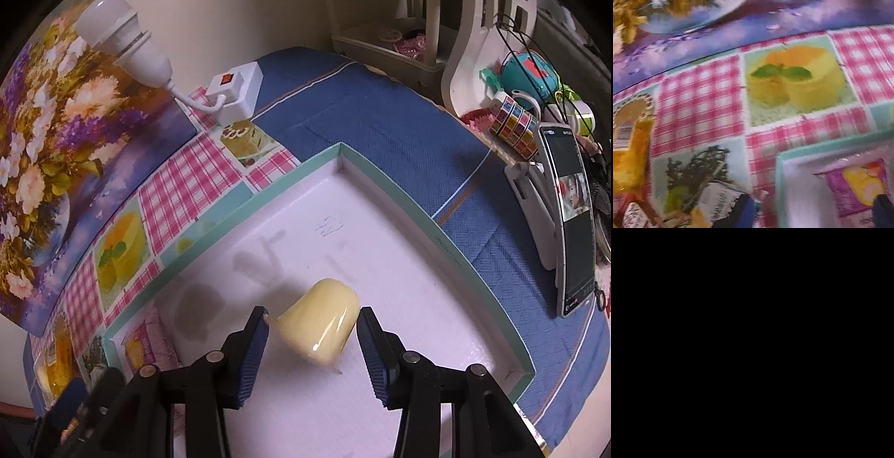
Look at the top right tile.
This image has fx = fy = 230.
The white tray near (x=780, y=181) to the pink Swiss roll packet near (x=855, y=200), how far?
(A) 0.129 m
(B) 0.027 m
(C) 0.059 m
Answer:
C
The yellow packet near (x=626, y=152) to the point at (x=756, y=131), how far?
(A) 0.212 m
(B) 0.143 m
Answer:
B
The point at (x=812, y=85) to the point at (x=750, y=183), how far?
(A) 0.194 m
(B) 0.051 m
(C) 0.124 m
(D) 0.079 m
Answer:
C
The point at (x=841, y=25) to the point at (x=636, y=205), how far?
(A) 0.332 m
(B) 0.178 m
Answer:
A
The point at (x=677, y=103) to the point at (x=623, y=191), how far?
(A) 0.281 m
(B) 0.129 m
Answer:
B
